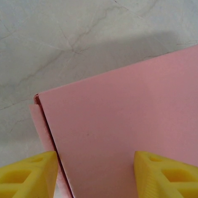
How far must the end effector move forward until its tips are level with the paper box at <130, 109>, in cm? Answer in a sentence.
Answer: The gripper's remaining advance to be level with the paper box at <130, 109> is 2.7 cm.
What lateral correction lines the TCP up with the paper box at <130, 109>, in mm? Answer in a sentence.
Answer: The sideways correction needed to align the end effector with the paper box at <130, 109> is 23 mm right.
